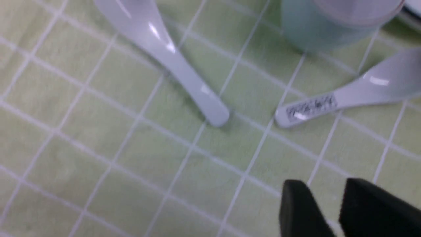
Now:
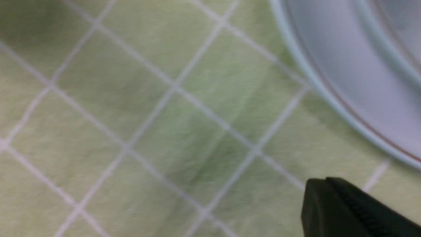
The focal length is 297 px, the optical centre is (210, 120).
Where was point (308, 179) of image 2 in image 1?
on the gripper
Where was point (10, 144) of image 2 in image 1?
out of view
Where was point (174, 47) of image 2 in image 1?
out of view
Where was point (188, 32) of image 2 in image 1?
out of view
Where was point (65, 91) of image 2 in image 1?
out of view
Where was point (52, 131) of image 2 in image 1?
out of view
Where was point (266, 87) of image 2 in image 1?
out of view
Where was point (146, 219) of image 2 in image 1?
[29, 20]
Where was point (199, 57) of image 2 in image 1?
out of view
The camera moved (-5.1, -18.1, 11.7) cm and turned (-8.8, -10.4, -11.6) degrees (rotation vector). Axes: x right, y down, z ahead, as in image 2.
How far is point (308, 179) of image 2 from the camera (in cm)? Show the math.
Same point in image 1: it moves with the camera, so can't triangulate
Depth by eye ≈ 11.9 cm
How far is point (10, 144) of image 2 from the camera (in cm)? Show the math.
Same point in image 1: out of view, so can't triangulate
Depth by eye ≈ 12.8 cm
